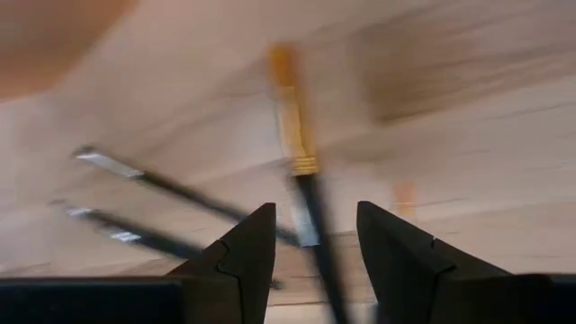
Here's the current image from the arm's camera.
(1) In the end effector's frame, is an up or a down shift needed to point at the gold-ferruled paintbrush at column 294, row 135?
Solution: up
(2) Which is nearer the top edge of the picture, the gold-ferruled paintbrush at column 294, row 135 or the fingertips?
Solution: the gold-ferruled paintbrush at column 294, row 135
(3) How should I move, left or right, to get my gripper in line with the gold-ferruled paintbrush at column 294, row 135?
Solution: left
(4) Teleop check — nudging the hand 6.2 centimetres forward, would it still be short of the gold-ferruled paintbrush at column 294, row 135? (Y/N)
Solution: N
